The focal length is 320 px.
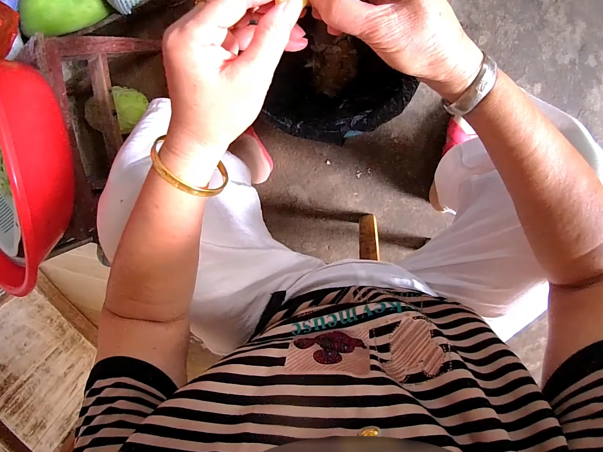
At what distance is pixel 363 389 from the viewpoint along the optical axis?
0.610ft

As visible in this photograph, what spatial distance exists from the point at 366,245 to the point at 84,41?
71.1 cm

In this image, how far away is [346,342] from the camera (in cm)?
24.5

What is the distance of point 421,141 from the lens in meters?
0.644

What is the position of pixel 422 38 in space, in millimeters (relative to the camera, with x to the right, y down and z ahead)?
(70, -106, 147)

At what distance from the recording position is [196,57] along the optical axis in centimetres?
14.2

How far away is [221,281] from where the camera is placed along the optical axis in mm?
358

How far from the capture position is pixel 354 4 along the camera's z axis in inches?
5.63

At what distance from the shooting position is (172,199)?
20.9 centimetres

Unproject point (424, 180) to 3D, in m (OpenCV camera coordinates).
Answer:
(0.285, -0.104, 0.686)

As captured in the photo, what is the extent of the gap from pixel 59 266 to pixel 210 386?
1.489 meters

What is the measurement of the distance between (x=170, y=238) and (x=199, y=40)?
147 mm

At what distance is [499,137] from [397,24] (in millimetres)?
101

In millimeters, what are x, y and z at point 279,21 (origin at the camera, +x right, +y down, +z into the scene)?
(-12, -116, 151)

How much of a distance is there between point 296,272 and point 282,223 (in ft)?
1.275

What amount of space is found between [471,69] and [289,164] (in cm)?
60.5

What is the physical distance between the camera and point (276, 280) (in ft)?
1.358

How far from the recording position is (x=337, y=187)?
74.7 centimetres
